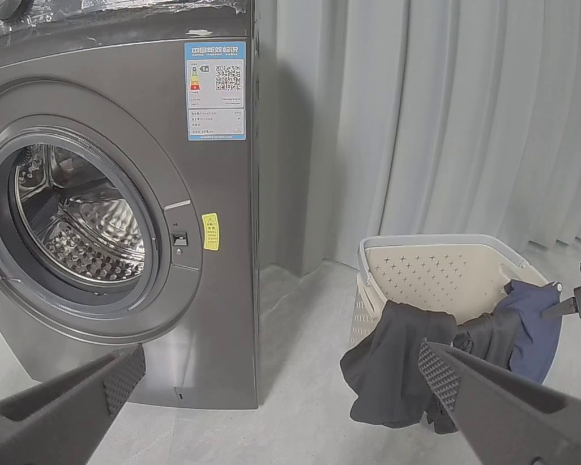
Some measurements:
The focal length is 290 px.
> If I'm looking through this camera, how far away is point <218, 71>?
11.0 in
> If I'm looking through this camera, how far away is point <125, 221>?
26.7 in
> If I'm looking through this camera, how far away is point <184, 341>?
18.9 in
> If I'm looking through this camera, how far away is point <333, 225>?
43.0 in
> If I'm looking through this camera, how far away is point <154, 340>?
18.7 in
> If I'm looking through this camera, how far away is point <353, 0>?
28.1 in
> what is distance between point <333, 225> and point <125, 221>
27.9 in
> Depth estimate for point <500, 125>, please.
36.6 in
